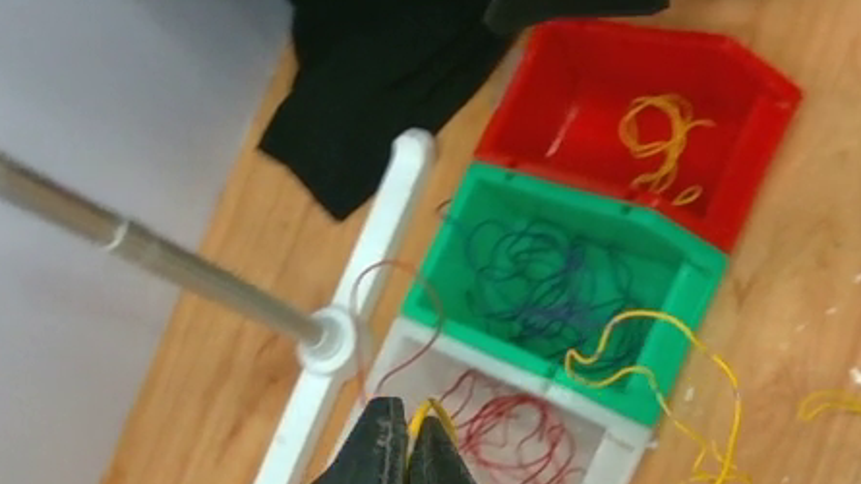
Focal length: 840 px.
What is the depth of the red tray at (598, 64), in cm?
56.6
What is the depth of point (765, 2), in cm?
59.6
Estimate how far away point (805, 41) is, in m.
0.574
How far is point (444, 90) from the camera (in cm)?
69.5
